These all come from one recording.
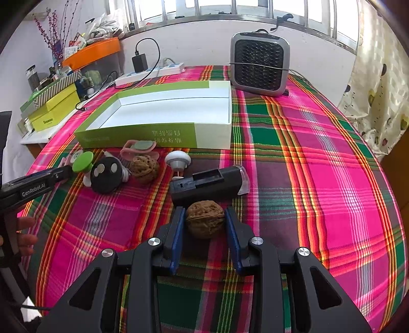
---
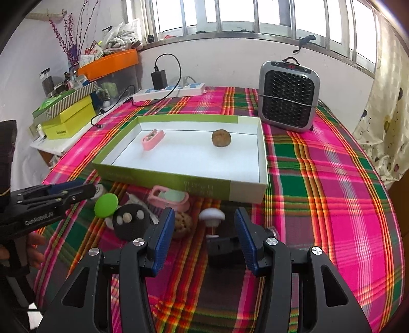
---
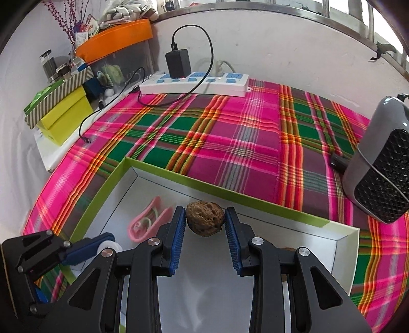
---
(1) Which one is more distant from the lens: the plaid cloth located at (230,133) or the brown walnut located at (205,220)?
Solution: the plaid cloth
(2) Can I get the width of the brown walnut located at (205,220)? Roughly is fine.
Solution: approx. 0.03 metres
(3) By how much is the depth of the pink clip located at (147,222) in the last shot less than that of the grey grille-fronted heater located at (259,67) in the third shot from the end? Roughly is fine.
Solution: 0.10 metres
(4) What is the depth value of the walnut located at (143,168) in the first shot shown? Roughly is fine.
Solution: approx. 0.14 metres
